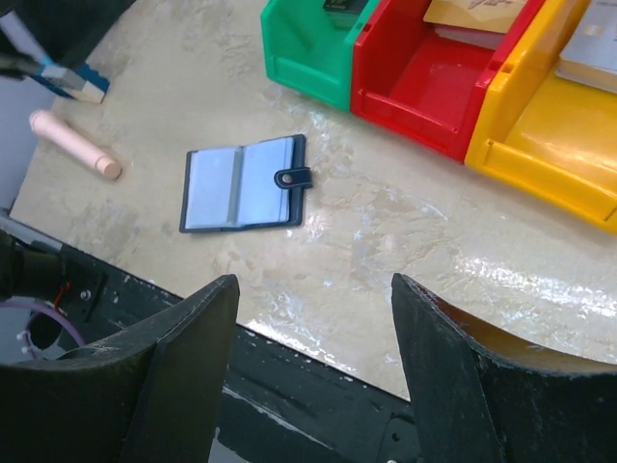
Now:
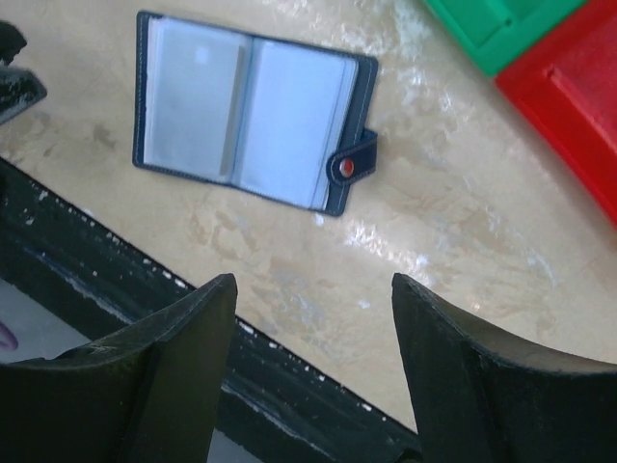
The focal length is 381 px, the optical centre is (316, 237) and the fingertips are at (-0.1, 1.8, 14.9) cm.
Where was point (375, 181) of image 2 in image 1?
[317, 197]
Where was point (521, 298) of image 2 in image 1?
[429, 237]
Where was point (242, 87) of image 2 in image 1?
[237, 170]
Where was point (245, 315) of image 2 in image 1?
[248, 323]
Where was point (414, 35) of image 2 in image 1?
[319, 119]
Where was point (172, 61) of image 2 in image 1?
[201, 169]
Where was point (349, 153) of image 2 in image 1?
[287, 172]
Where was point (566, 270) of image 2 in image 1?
[449, 207]
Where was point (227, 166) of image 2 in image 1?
[231, 216]
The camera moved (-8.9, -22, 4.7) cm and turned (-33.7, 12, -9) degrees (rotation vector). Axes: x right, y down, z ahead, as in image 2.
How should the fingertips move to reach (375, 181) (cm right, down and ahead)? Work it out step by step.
Match in image 1: (317, 197)
Lens distortion: small
Corrected for the turn = (317, 197) rotated by (33.7, -12, 9) degrees = (252, -90)
Parallax in y = -90 - 181 = -271 px
Pixels from centre = -90 - 237 = -327 px
Depth = (focal length * move down - pixels from centre * move ahead) / parallax = (381 * (-22) - (-327) * 4.7) / (-271) = (-8382 - (-1536.9)) / (-271) = -6845.1 / (-271) = 25.3 cm
Right of the camera = (x - centre x) * depth / focal length = (375 - 316) * 25.3 / 381 = 3.9 cm
Down from the camera = (y - centre y) * depth / focal length = (181 - 237) * 25.3 / 381 = -3.7 cm
Offset = (right, down, depth) - fingertips = (3.9, -3.7, 25.3) - (-0.1, 1.8, 14.9) = (4.0, -5.5, 10.4) cm
Between the fingers? no
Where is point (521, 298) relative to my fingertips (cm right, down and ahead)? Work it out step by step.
Match in image 1: (429, 237)
Lens distortion: small
Corrected for the turn = (429, 237) rotated by (33.7, -12, 9) degrees = (375, 5)
Parallax in y = 5 - 298 = -293 px
Pixels from centre = 5 - 237 = -232 px
Depth = (focal length * move down - pixels from centre * move ahead) / parallax = (381 * (-22) - (-232) * 4.7) / (-293) = (-8382 - (-1090.4)) / (-293) = -7291.6 / (-293) = 24.9 cm
Right of the camera ≈ 13.6 cm
Down from the camera ≈ 4.0 cm
Offset = (right, down, depth) - fingertips = (13.6, 4.0, 24.9) - (-0.1, 1.8, 14.9) = (13.7, 2.2, 10.0) cm
Between the fingers? no
